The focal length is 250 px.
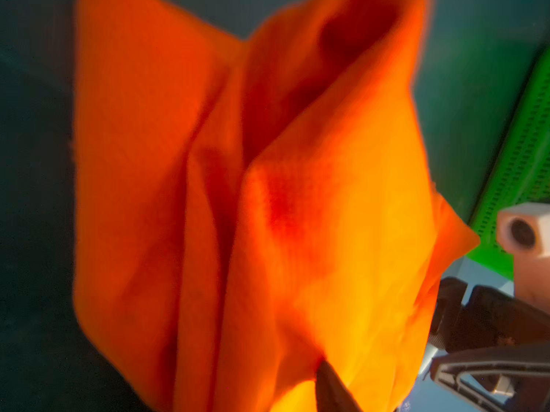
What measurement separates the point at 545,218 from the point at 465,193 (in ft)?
0.666

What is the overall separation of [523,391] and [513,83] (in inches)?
13.50

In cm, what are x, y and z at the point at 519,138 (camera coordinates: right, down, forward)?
(35.2, -9.0, 38.9)

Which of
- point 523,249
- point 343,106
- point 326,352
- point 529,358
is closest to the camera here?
point 343,106

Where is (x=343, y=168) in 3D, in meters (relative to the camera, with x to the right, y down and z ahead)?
(0.017, -0.008, 0.064)

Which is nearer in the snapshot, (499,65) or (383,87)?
(383,87)

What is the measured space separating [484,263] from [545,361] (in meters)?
0.337

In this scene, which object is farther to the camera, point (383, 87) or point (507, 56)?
point (507, 56)

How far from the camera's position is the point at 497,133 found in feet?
1.224

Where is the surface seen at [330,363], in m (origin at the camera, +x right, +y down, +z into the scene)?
(0.021, 0.056, 0.090)

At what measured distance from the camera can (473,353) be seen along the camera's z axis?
0.537 ft

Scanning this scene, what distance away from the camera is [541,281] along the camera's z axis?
181 millimetres

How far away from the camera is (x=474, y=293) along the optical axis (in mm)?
236

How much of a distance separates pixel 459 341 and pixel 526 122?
32.9 centimetres

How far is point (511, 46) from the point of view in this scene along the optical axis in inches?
10.86

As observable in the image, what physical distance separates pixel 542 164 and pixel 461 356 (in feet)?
1.152

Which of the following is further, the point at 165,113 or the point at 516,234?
the point at 516,234

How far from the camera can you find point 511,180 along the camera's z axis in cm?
39.6

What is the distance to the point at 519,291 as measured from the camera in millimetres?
202

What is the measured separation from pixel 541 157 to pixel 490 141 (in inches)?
3.06

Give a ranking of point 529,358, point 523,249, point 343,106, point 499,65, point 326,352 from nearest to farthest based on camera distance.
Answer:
point 343,106 < point 326,352 < point 529,358 < point 523,249 < point 499,65

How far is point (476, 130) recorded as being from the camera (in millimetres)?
288

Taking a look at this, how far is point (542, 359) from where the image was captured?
152 mm
